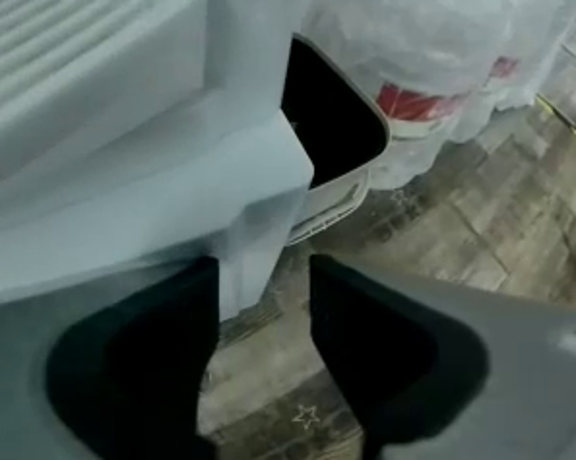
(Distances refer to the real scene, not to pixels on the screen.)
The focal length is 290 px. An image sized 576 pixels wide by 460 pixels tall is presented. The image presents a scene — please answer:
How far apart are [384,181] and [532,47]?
0.413 meters

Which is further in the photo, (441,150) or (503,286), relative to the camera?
(441,150)

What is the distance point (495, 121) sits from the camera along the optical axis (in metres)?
0.681

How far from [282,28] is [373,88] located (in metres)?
0.335

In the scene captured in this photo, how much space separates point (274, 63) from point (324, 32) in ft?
1.187

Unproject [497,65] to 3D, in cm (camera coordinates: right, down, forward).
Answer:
(40.6, -27.3, 42.7)

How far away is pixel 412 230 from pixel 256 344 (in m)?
0.329

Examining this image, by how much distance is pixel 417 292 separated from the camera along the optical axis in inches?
2.95

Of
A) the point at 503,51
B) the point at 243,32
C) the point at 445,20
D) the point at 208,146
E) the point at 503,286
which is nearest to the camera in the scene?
the point at 243,32

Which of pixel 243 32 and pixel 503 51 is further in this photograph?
pixel 503 51

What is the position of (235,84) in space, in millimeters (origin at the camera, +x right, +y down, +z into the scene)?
(-15, -40, 74)

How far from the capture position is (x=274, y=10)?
6.0 cm

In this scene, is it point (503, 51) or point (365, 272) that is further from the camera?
point (503, 51)

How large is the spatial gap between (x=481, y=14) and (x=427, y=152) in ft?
0.958

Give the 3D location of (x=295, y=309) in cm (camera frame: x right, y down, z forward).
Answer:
(1.2, 12.1, 47.0)

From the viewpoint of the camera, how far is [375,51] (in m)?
0.289

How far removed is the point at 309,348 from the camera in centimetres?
45.4

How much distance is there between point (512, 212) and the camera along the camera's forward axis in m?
0.586

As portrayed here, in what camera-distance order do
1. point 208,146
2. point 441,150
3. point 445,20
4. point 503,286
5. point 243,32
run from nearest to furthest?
point 243,32, point 208,146, point 445,20, point 503,286, point 441,150

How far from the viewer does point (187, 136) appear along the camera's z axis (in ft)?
0.261

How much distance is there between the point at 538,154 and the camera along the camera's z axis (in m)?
0.661

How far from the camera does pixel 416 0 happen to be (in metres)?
0.213

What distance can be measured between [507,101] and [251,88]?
36.29 inches
